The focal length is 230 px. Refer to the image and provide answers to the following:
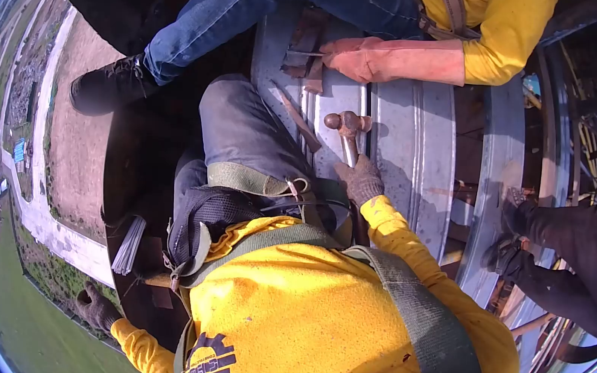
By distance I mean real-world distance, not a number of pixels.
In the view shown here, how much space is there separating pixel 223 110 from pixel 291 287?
0.35 metres

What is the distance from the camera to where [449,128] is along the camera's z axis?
58.4 centimetres

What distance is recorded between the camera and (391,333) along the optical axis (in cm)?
15.9

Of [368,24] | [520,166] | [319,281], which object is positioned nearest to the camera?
[319,281]

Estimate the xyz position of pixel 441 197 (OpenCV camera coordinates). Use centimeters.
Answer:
(42.6, 3.4, 59.7)

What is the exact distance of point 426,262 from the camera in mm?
346

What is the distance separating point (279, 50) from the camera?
0.52 metres

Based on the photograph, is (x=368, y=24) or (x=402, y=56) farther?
(x=368, y=24)

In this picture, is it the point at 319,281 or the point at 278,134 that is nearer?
the point at 319,281

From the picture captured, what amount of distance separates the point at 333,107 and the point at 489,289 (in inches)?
40.13

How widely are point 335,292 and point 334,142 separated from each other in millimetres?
397

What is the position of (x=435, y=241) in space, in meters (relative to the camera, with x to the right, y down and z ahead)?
(0.418, 0.172, 0.610)

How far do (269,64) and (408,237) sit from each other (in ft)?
1.65

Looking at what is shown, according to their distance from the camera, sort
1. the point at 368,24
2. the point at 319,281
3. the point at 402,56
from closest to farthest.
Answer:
the point at 319,281 < the point at 402,56 < the point at 368,24

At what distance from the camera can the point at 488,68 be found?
267 millimetres

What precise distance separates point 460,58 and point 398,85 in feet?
0.92

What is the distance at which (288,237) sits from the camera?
0.32 metres

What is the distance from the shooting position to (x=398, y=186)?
0.58 metres

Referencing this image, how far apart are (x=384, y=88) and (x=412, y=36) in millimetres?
172

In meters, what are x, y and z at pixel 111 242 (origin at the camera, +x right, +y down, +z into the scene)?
(-0.495, 0.150, 0.452)

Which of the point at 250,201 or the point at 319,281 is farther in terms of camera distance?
the point at 250,201

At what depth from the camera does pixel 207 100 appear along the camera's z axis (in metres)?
0.46

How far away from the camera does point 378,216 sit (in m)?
0.41
